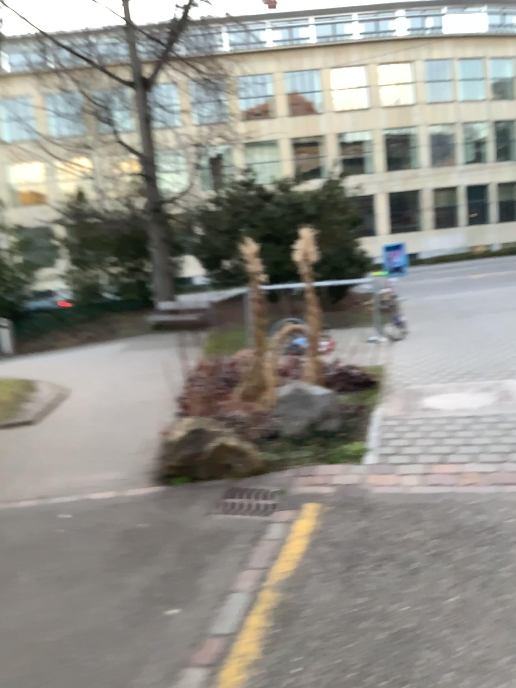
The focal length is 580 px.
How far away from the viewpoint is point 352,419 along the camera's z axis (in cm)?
485

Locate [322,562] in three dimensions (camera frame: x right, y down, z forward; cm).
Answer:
(33, 113, 290)

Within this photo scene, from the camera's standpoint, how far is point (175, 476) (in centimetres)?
427

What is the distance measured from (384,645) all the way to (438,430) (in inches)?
103

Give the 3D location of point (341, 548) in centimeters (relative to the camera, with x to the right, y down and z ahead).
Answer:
(44, 110, 302)

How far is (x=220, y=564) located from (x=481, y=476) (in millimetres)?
1827

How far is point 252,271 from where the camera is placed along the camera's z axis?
16.1ft

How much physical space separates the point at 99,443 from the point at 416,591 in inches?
123

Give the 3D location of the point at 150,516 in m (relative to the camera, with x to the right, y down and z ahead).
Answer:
(-0.67, 1.14, 3.67)

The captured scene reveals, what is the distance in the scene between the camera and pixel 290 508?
364 centimetres

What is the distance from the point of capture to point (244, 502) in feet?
12.4

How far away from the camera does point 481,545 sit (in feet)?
9.43

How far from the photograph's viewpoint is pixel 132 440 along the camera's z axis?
4941mm

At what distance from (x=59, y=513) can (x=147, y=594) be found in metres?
1.31

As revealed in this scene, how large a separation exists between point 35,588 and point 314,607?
4.61 ft

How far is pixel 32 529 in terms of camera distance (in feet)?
11.8

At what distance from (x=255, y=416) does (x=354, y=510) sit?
1643mm

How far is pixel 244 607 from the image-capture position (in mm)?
2570
